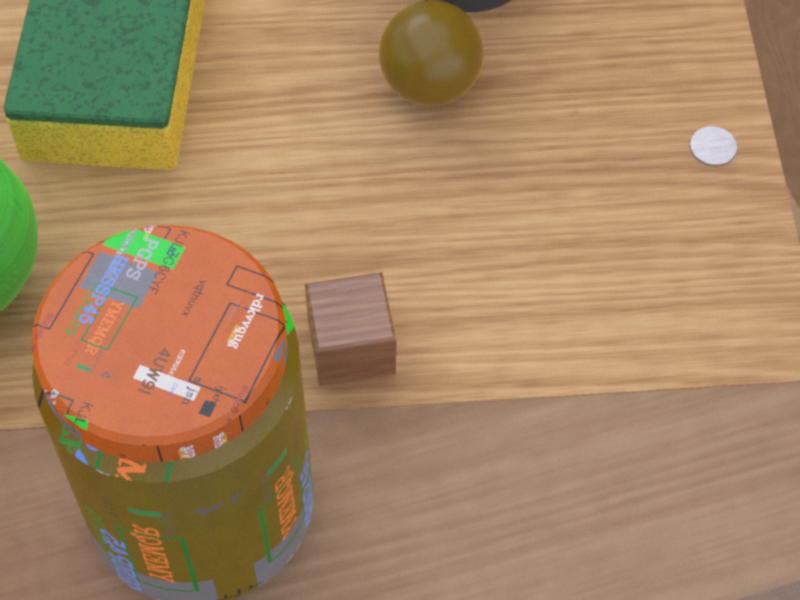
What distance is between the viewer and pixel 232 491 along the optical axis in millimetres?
495

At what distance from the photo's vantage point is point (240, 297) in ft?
1.591

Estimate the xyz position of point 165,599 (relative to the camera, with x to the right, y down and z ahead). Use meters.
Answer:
(-0.081, 0.103, 0.563)

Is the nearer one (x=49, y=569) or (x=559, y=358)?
(x=49, y=569)

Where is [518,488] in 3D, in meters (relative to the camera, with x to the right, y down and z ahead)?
(0.043, 0.069, 0.596)

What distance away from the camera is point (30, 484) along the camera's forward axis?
59.6 cm

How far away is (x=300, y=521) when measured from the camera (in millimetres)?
564

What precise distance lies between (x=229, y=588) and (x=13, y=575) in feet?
0.265

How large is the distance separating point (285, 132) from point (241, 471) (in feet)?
0.728

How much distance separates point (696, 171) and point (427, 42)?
0.399 ft

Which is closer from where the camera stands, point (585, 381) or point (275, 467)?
point (275, 467)

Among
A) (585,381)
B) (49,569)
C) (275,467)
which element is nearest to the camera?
(275,467)

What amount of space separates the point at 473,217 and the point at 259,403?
0.203 meters

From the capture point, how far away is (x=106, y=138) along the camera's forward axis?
647 millimetres

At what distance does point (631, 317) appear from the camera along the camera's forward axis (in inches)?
24.84

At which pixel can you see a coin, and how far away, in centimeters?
(713, 146), 67.0 centimeters

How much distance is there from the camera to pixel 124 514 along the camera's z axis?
0.503 m

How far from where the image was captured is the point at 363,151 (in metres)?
0.670

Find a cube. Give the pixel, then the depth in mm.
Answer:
(351, 329), 594 mm
